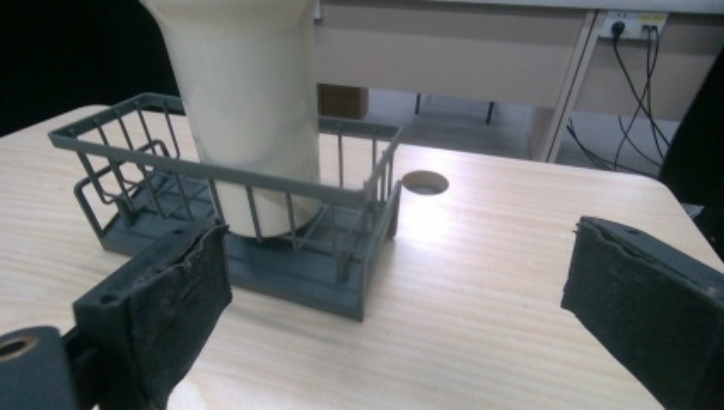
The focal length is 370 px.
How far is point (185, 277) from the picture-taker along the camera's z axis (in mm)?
72

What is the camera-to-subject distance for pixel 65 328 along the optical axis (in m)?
0.252

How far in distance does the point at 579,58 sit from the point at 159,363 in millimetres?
1580

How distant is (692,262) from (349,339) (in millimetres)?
208

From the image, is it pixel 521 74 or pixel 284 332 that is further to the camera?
pixel 521 74

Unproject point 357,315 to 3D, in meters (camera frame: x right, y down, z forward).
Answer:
(-0.002, 0.075, 0.252)

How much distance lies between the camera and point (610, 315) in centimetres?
7.8

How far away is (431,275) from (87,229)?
0.312 m

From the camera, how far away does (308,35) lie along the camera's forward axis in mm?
203

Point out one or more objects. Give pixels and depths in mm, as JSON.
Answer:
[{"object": "basket", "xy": [342, 282], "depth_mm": 260}]

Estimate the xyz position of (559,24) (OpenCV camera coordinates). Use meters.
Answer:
(0.686, -0.624, 1.278)

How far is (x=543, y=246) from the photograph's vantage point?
320mm

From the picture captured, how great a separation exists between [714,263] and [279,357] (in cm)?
35.6

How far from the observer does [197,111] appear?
0.203 metres

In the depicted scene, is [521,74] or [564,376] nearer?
[564,376]

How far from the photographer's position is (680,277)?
0.065 m

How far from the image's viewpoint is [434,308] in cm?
26.7

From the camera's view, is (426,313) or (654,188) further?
(654,188)
